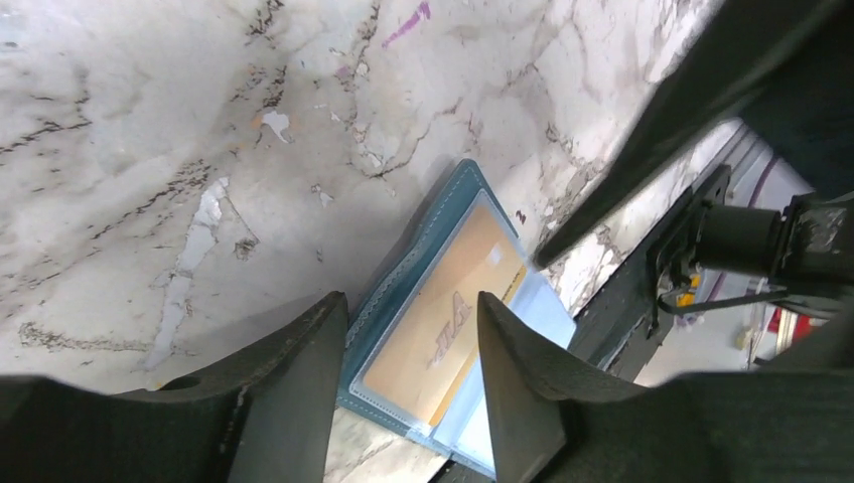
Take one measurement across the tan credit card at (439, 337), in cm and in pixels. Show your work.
True size ≈ 8.6 cm
Edge pixels: (397, 405), (505, 232)
Size in pixels = √((505 − 397)² + (405 − 232)²) = 204 px
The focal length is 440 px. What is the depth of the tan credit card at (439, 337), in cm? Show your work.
Distance = focal length × true size / size in pixels = 440 × 8.6 / 204 = 18.5 cm
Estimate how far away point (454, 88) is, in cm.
17.2
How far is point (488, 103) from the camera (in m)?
0.188
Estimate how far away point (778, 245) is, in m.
0.354
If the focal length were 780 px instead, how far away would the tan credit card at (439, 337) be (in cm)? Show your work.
Distance = focal length × true size / size in pixels = 780 × 8.6 / 204 = 32.9 cm
